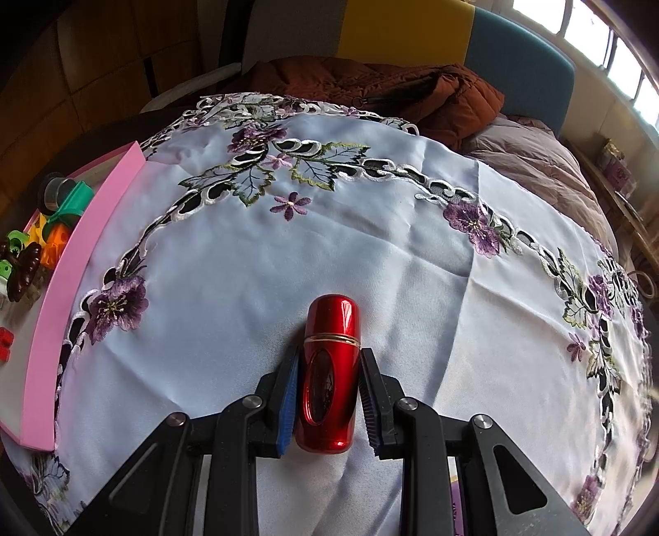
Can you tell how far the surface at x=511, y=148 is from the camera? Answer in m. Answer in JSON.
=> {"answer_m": 0.325}
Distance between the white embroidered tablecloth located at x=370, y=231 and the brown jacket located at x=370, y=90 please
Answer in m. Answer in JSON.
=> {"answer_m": 0.427}
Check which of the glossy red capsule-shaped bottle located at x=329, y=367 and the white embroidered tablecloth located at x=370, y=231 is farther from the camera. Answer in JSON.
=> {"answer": "white embroidered tablecloth"}
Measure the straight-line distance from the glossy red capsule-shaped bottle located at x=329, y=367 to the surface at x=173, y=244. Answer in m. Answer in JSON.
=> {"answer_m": 0.130}
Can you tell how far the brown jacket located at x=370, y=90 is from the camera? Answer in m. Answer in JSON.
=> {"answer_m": 0.390}
